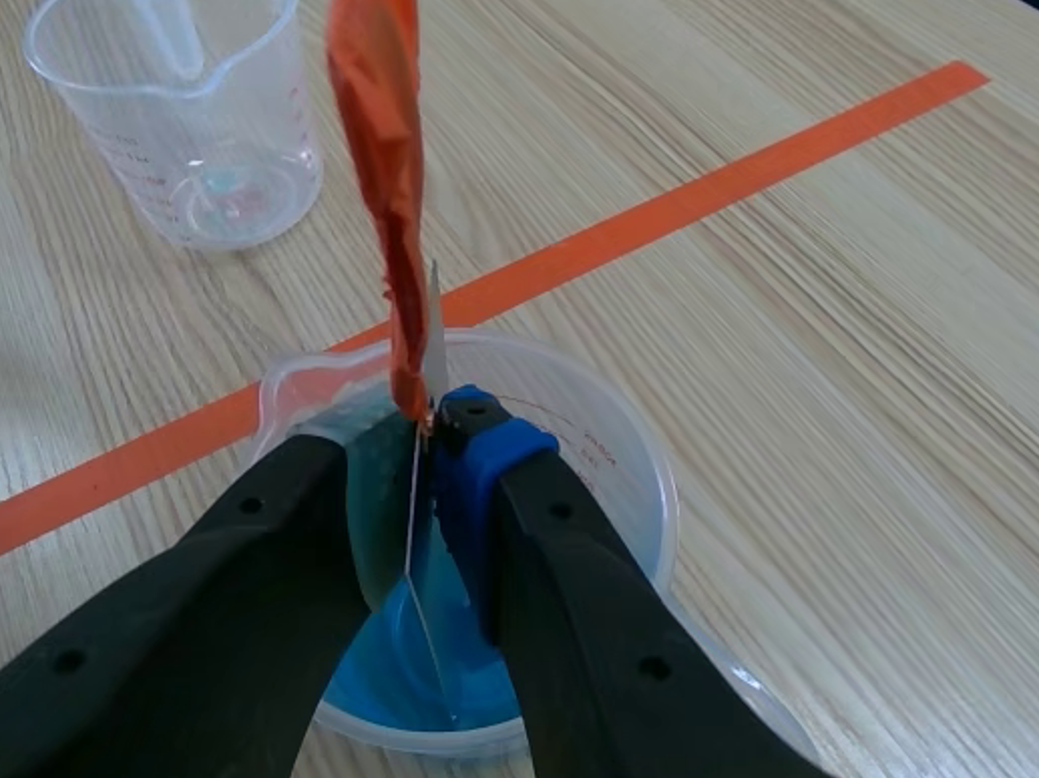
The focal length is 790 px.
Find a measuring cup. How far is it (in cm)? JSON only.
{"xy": [173, 57], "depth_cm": 31.1}
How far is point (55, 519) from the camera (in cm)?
26.3
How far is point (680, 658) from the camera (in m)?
0.067
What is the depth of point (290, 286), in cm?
31.3
